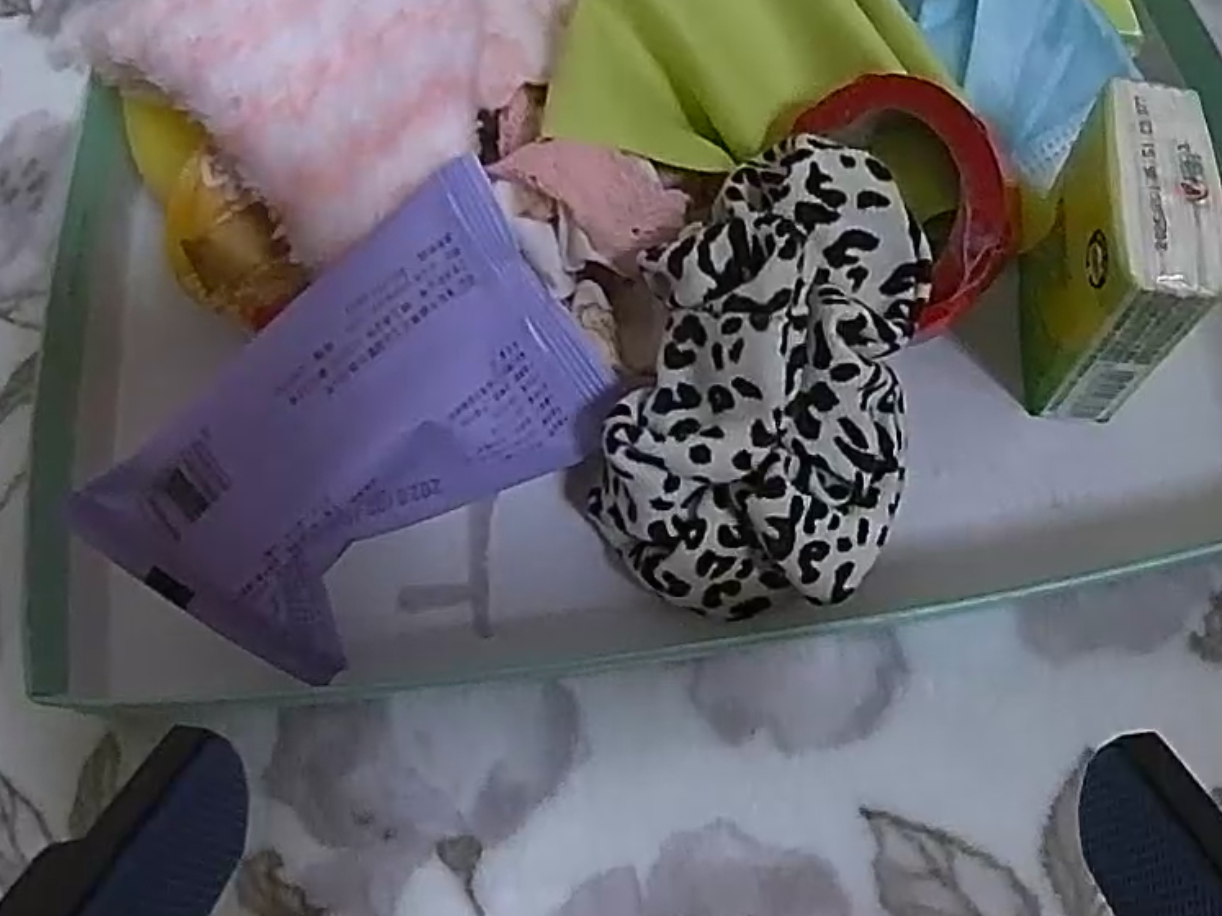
From the camera's view, to catch the green tissue pack before it topples sideways into the leopard-print scrunchie, put the support on its left or right side?
left
Assuming the lens faces north, is the leopard-print scrunchie west or east of the yellow sponge?
east
Suppose the purple packet at (344, 434) gets towed away from the green tissue pack. Which side of the purple packet at (344, 434) is at the front, left or right?
left
Turning the photo upside down by flipping it top to bottom, on which side would the yellow sponge appear, right or left?
left
For a grab at the centre of this view, which way should the robot correct to get the purple packet at (344, 434), left or right?
left
